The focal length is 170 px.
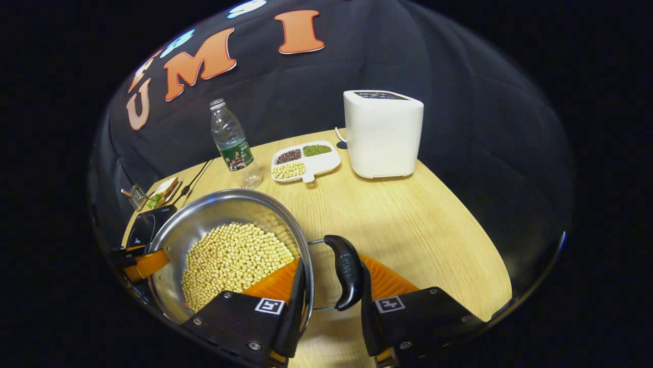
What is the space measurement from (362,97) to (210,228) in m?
0.346

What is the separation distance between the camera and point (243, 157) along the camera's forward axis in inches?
10.75

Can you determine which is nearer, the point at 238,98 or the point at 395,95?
the point at 395,95

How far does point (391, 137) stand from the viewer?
0.219 meters

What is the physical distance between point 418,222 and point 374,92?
0.305 m

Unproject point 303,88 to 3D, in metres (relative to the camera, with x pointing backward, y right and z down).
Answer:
(-0.464, -0.081, -0.390)

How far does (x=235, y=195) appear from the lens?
0.199 meters

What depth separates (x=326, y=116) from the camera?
0.545m

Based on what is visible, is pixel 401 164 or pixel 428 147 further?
pixel 428 147

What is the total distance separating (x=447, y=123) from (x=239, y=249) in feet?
2.534

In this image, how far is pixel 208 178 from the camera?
1.278 ft

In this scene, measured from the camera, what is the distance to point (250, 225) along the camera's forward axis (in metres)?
0.218

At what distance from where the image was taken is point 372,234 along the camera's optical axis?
7.74 inches

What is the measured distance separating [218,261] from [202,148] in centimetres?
59.6

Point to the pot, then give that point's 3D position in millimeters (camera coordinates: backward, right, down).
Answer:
[224, 210], at (-210, -156, 38)

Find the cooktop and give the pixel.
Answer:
[145,228]

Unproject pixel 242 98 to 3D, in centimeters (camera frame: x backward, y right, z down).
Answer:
(-44.4, -30.4, -36.2)

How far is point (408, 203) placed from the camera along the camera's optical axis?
0.750ft

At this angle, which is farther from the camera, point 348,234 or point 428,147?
point 428,147
